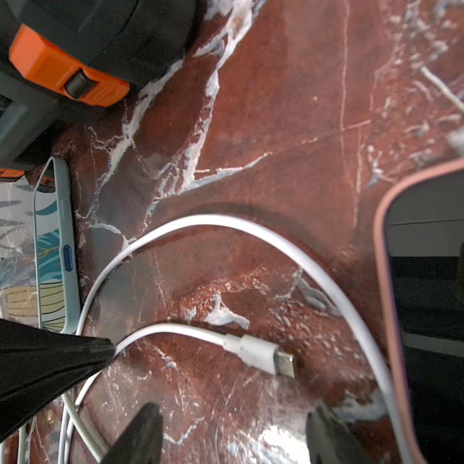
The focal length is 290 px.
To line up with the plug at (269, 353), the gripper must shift right.
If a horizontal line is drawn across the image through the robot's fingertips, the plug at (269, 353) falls above it.
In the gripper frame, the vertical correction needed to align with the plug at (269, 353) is 8 millimetres up.
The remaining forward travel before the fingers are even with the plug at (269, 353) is 19 millimetres.
